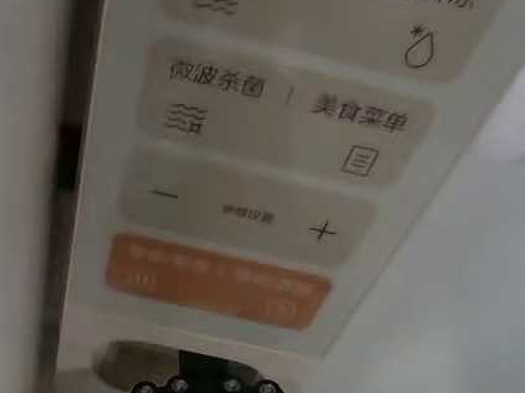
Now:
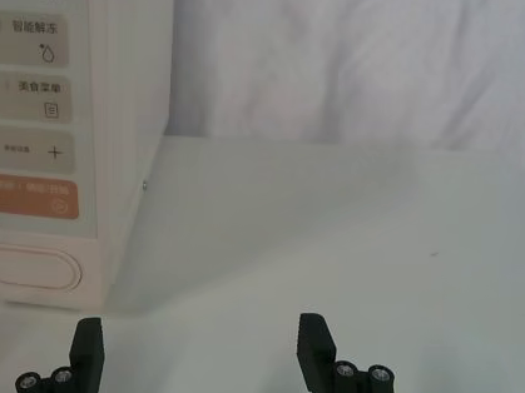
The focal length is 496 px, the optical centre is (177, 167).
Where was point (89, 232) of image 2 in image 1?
[312, 349]
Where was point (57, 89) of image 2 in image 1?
[397, 124]
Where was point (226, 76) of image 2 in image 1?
hidden
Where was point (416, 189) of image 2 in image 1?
out of view
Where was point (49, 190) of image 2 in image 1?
[275, 285]
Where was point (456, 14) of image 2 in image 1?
out of view
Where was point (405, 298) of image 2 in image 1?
out of view
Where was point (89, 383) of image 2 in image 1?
on the gripper
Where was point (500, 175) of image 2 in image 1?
out of view
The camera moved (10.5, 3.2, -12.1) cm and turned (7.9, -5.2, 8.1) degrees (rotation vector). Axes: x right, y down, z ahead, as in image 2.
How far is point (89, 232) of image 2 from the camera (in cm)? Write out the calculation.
Same point in image 1: (312, 349)
Lens distortion: small
Corrected for the turn = (312, 349) rotated by (-7.9, 5.2, -8.1) degrees = (404, 412)
Parallax in x = 404 - 89 = 315 px
Pixels from centre = 404 - 177 = 227 px
Depth = (focal length × move right - pixels from centre × move ahead) / parallax = (496 × 10.5 - 227 × (-12.1)) / 315 = (5208 - (-2746.7)) / 315 = 7954.7 / 315 = 25.3 cm
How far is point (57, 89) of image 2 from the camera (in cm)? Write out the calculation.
Same point in image 1: (397, 124)
Lens distortion: small
Corrected for the turn = (397, 124) rotated by (-7.9, 5.2, -8.1) degrees = (448, 157)
Parallax in x = 448 - 57 = 391 px
Pixels from centre = 448 - 177 = 271 px
Depth = (focal length × move right - pixels from centre × move ahead) / parallax = (496 × 10.5 - 271 × (-12.1)) / 391 = (5208 - (-3279.1)) / 391 = 8487.1 / 391 = 21.7 cm
